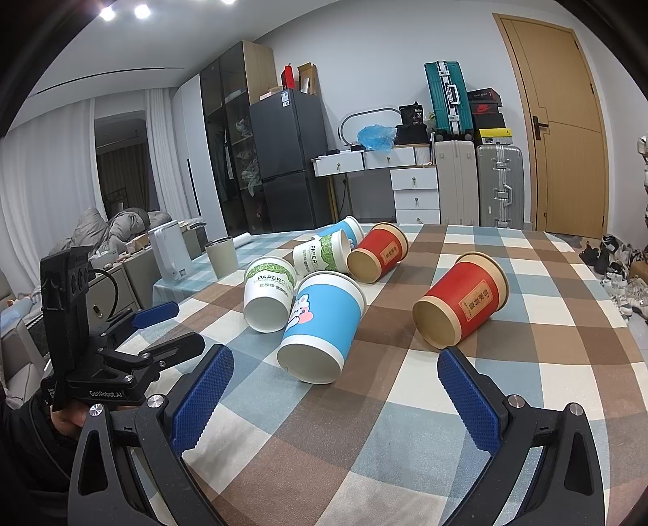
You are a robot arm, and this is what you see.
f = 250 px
blue bunny cup (x, y) ... (322,324)
point (187,109) camera range (m) ... 2.837
